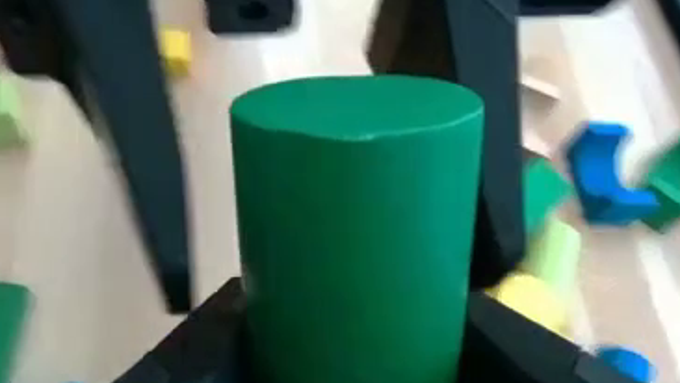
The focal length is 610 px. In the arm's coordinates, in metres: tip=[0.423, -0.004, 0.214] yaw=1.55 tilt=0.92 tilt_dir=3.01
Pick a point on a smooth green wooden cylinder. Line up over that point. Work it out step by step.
Smooth green wooden cylinder: at (355, 294)
Going straight down, the gripper lands at: (332, 308)
Gap right in the image ≈ -0.006 m, ignoring height (the point only appears right of the landing spot because of the viewpoint)
Gap up in the image ≈ -0.013 m, ignoring height (the point only appears above the landing spot because of the viewpoint)
Image right, in the arm's axes = (cos(yaw), sin(yaw)) = (cos(1.55), sin(1.55)) = (0.021, 1.000)
Image up, in the arm's axes = (-sin(yaw), cos(yaw)) = (-1.000, 0.021)
Move = gap right × image right + gap up × image up = -0.006 × (0.021, 1.000) + (-0.013) × (-1.000, 0.021) = (0.013, -0.006) m
New position = tip + move = (0.423, -0.004) + (0.013, -0.006) = (0.436, -0.010) m
Distance to move = √(0.013² + (-0.006)²) = 0.014 m
Already lined up (within 0.02 m)? 0.014 < 0.02, so yes
